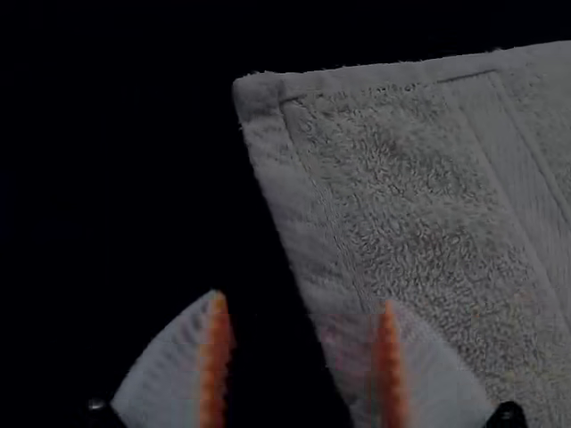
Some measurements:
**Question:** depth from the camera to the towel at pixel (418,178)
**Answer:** 5.2 inches

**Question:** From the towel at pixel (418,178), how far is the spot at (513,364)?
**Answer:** 2.3 inches

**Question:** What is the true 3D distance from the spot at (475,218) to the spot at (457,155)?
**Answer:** 0.8 inches

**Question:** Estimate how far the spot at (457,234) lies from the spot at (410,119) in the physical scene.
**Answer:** 1.4 inches

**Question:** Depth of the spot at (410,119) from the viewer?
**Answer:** 5.5 inches

